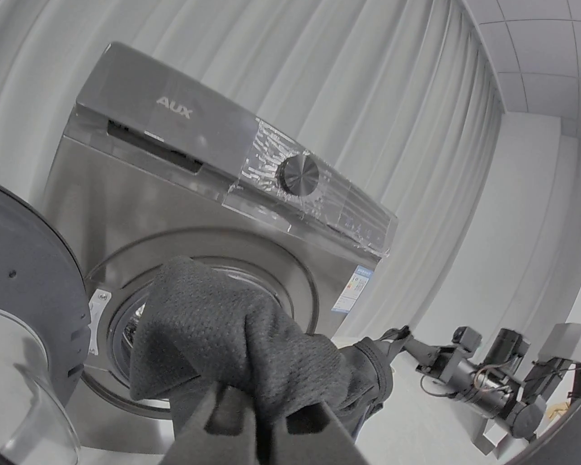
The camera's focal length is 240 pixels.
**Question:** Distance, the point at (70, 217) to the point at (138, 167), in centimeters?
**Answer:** I get 10.9 centimeters.

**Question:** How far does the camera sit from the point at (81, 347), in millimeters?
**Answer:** The camera is 217 millimeters from the point at (81, 347).

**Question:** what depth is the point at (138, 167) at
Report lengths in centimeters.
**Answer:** That's 23.1 centimeters.

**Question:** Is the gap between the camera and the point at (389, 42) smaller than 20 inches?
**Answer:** nope

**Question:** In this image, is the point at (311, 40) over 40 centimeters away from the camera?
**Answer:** yep

